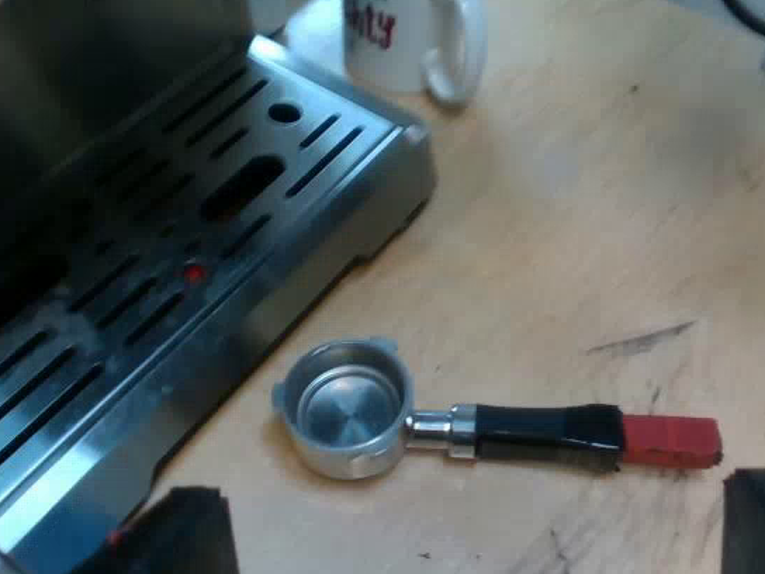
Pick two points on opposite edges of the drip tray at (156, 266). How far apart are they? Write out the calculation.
Physical span ~ 13.3 cm
Edge pixels: (39, 189), (239, 380)
Span in the image = sqrt((239 - 39)**2 + (380 - 189)**2) = 277 px
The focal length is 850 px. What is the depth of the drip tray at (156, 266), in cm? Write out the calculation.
Depth = focal length * physical span / span in the image = 850 * 13.3 / 277 = 40.8 cm
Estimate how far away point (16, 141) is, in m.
0.388
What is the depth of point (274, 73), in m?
0.482
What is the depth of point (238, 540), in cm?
37.7
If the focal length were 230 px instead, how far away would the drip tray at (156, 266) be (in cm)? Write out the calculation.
Depth = focal length * physical span / span in the image = 230 * 13.3 / 277 = 11.0 cm
